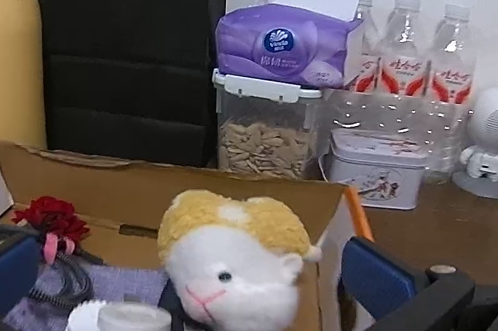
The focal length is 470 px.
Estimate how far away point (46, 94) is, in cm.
55.1
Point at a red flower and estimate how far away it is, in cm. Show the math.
Pixel: (52, 215)
Endpoints: (27, 207), (89, 229)
Apparent size = √((89 - 27)² + (229 - 207)²) = 66 px
Actual size ≈ 5.5 cm
Depth = focal length × actual size / apparent size = 470 × 5.5 / 66 = 39.2 cm
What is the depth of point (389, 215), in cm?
45.8
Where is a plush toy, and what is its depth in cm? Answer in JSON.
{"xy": [233, 257], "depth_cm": 23.1}
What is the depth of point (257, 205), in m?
0.295
